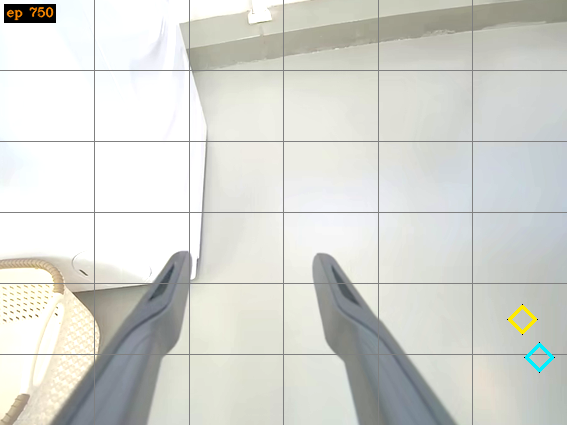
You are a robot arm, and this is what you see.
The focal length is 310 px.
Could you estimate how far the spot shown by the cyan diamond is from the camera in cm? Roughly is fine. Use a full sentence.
In camera coordinates, the spot shown by the cyan diamond has a depth of 39 centimetres.

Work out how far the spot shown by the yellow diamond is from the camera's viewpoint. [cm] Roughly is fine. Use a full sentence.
From the viewpoint of this photo, the spot shown by the yellow diamond is 42 centimetres away.

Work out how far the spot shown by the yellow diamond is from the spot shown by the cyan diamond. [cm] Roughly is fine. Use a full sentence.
From the spot shown by the yellow diamond to the spot shown by the cyan diamond it is 5 centimetres.

